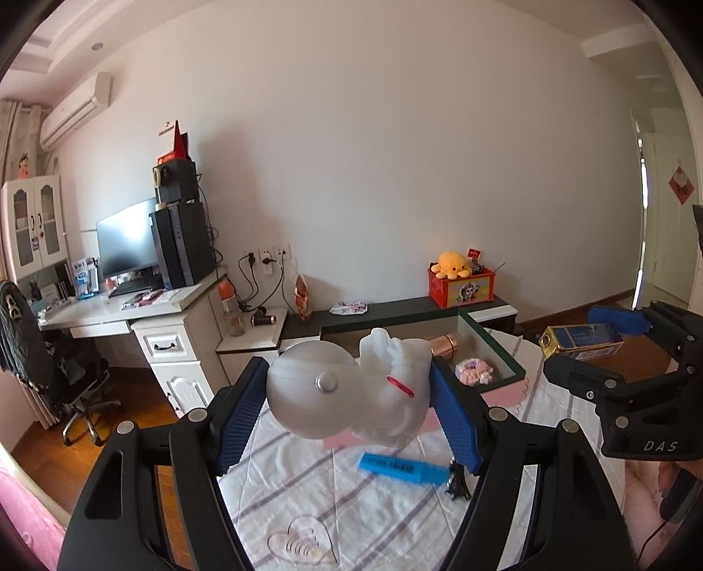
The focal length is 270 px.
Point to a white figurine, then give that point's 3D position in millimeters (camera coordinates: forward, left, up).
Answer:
[386,391], at (92, -15, -37)

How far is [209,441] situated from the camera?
62 mm

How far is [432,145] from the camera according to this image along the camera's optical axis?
125.5 centimetres

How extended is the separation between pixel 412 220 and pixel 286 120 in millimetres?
854

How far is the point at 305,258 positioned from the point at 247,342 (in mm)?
525

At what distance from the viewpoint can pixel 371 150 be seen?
1.251 m

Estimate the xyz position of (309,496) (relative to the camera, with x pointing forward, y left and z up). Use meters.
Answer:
(0.230, 0.039, -0.226)

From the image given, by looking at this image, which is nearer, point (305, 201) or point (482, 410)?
point (482, 410)

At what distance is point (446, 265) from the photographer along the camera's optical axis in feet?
4.206

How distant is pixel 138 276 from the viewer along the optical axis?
126.1cm

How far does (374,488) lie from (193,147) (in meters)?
1.606

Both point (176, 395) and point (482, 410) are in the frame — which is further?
point (176, 395)

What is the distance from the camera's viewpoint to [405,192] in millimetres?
1328

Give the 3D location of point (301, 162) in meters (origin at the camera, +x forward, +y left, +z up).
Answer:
(1.248, 0.220, 0.636)

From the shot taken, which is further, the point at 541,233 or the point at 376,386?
the point at 541,233

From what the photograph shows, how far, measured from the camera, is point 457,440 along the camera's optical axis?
0.236 ft

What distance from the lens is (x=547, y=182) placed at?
1.338 metres

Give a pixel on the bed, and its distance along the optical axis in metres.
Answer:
[351,505], 0.216 metres

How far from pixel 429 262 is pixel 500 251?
49.3 centimetres
